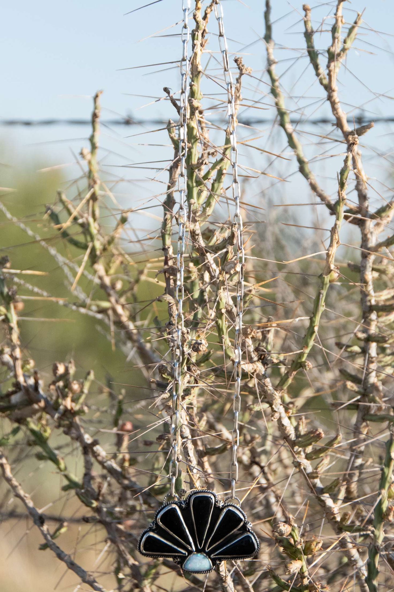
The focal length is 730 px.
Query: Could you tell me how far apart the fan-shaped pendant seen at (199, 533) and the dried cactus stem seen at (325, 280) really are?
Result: about 5.4 inches
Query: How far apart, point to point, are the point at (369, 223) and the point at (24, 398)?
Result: about 9.6 inches
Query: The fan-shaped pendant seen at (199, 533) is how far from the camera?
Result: about 13.2 inches
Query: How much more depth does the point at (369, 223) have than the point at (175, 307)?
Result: about 3.4 inches
